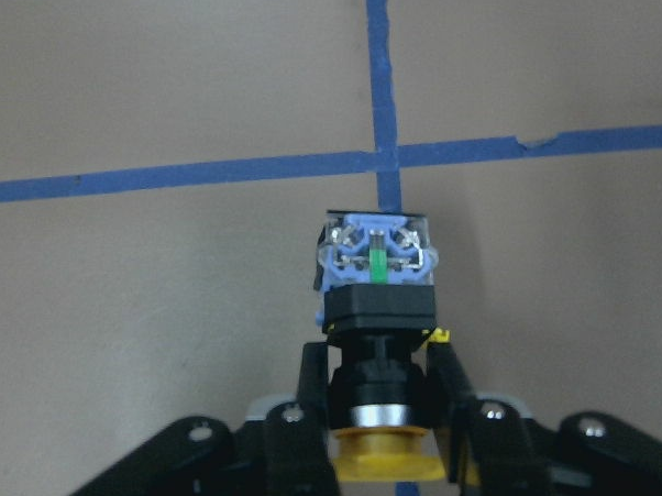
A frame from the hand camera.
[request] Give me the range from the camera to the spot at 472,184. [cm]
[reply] About 20.2 cm.
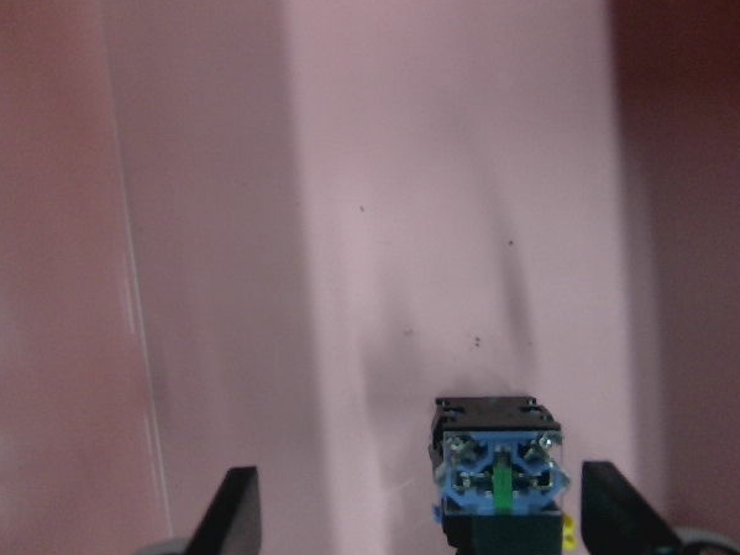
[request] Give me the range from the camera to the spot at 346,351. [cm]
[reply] About 18.3 cm.
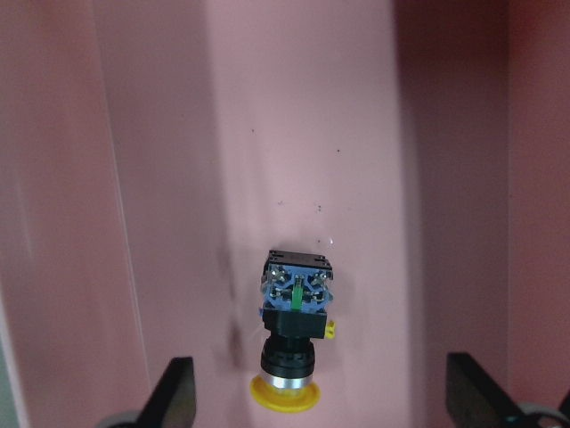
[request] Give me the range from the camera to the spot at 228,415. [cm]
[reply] About 24.8 cm.
